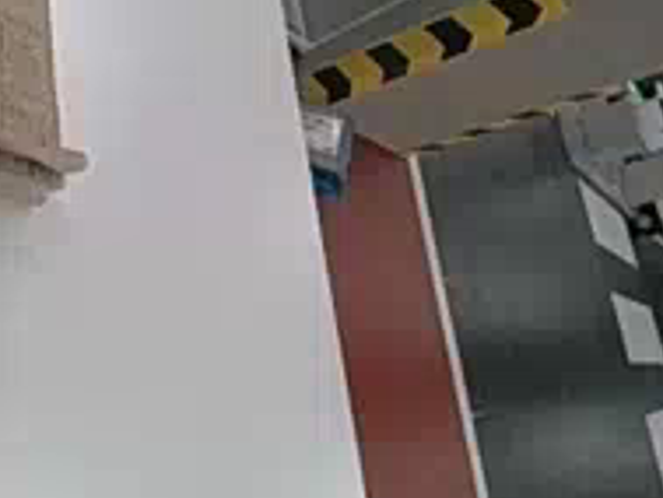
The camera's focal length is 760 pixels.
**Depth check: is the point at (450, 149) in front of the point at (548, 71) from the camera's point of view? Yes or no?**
No

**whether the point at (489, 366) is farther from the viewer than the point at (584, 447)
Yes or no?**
No

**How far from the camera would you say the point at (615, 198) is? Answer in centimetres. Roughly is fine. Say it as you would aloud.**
Eight hundred two centimetres

